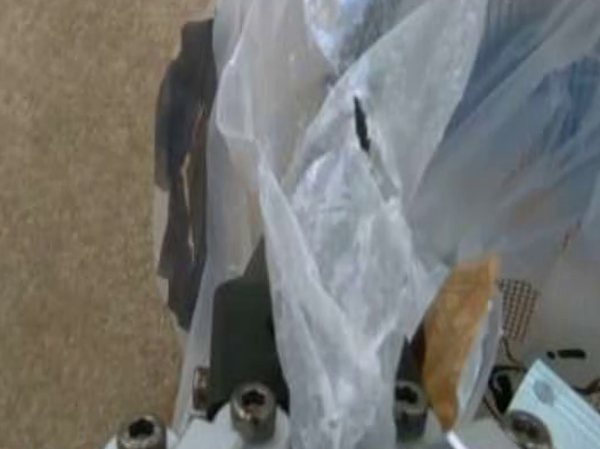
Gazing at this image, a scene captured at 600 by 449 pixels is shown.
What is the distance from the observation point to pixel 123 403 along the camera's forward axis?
29.8 centimetres

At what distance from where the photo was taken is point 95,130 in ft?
1.225

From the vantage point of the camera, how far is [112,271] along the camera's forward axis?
33.1cm

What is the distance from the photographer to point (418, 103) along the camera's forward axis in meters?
0.120

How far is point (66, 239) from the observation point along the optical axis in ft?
1.084

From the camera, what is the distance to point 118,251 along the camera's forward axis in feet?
1.111

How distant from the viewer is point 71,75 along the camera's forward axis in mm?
386

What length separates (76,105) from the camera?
0.377m

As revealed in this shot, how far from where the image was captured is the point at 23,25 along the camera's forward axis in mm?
392

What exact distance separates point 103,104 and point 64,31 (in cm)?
5.9

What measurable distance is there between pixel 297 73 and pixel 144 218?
251 mm

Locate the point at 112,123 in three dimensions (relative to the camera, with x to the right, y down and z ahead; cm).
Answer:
(-13.1, -5.3, 38.0)

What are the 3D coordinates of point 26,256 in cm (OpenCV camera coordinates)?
(-16.4, 1.4, 31.8)

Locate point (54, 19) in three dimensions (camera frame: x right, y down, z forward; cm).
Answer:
(-18.3, -11.5, 40.4)
